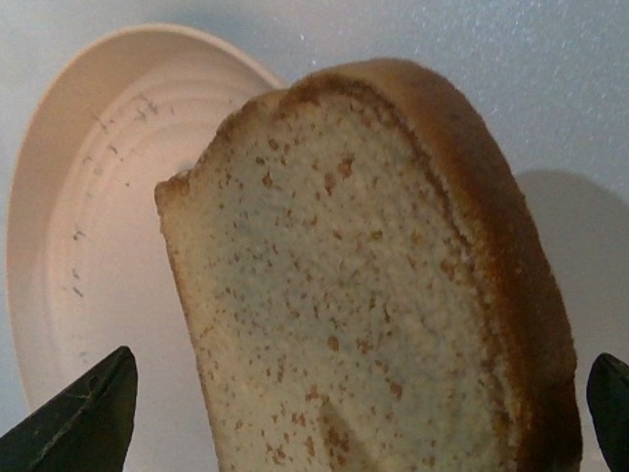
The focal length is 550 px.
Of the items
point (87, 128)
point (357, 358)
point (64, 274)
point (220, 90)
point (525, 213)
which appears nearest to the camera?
point (525, 213)

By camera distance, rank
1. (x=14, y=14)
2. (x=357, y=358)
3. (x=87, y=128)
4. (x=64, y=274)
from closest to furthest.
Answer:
(x=357, y=358) → (x=87, y=128) → (x=64, y=274) → (x=14, y=14)

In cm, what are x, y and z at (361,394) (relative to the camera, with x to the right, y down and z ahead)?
(1.0, 3.2, 11.2)

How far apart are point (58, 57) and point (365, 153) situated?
0.814 ft

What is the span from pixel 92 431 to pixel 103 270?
0.614 feet

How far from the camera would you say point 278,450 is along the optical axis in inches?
5.78

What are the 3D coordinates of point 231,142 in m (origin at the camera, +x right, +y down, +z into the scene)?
(-0.021, -0.024, 0.143)

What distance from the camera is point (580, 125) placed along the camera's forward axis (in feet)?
0.451

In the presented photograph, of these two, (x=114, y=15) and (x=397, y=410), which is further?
(x=114, y=15)

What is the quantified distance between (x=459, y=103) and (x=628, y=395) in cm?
5.6

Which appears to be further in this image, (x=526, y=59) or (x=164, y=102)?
(x=164, y=102)

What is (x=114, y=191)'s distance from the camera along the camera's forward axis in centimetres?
24.6

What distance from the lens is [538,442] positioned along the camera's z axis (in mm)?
82

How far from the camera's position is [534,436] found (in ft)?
0.266

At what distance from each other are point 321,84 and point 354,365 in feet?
0.186

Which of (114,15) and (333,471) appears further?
(114,15)

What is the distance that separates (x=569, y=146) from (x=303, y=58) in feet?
0.303

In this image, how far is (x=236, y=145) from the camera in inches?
5.55

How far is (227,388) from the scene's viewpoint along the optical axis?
0.171 m

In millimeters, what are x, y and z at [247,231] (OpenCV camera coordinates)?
(-18, -1, 145)

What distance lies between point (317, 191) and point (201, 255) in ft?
0.233

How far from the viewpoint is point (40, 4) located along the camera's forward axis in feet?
0.963

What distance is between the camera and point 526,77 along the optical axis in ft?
0.474
